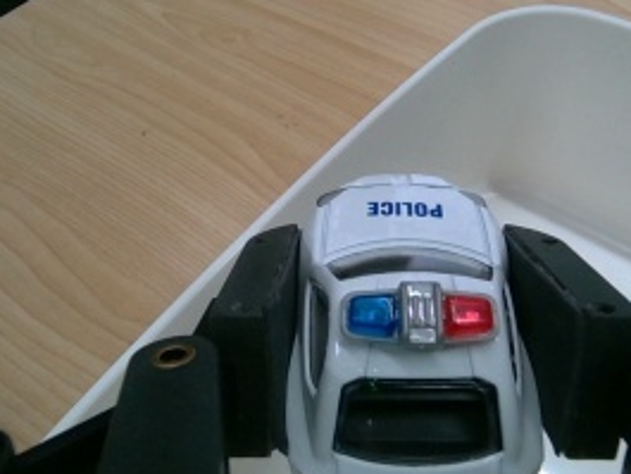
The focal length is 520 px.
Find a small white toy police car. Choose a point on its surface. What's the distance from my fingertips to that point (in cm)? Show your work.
Where the fingertips would meet: at (397, 267), depth ~ 11.2 cm
Small white toy police car: at (415, 434), depth ~ 7.3 cm
Ahead = object depth - fingertip depth = 7.3 - 11.2 = -3.9 cm
Right of the fingertips ~ 0.0 cm
Down from the fingertips ~ 2.1 cm
Straight-line distance = sqrt(ahead**2 + right**2 + down**2) = sqrt((-3.9)**2 + 0.0**2 + 2.1**2) = 4.4 cm
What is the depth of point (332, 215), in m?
0.09
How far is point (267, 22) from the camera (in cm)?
34.8
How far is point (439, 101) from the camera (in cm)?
18.3
